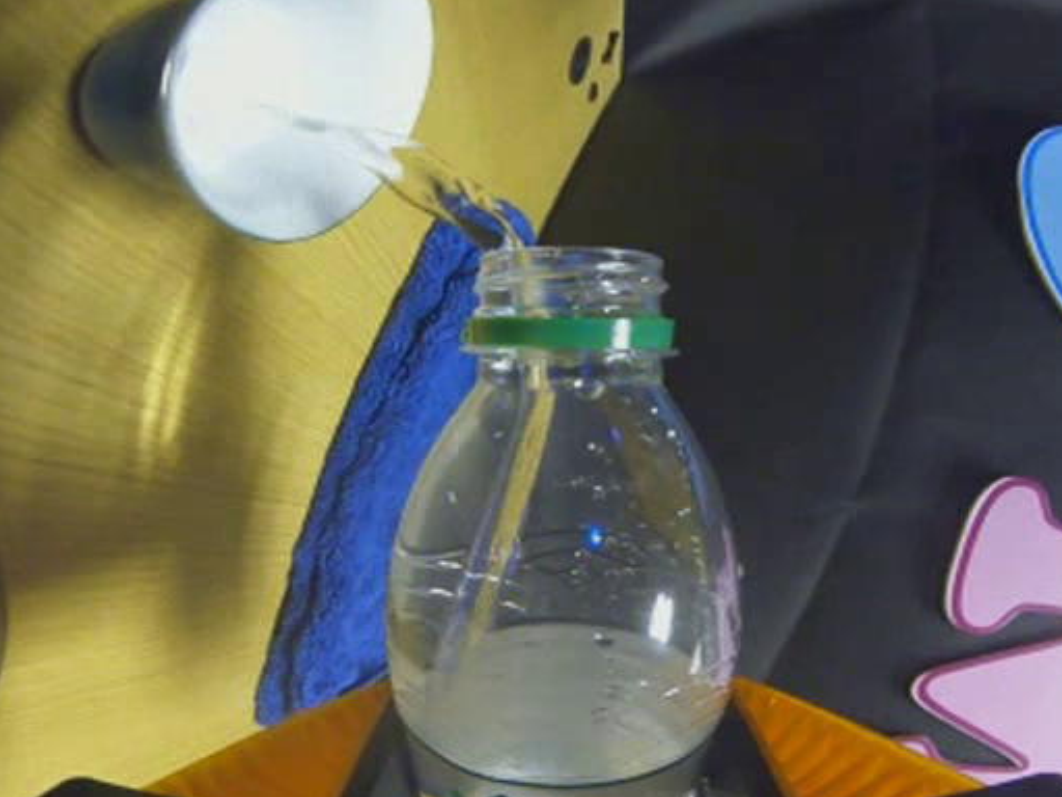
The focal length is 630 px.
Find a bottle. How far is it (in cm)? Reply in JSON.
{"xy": [563, 629], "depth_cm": 9.8}
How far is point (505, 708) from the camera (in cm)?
10.0
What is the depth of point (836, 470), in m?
0.425
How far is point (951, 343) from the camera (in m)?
0.406
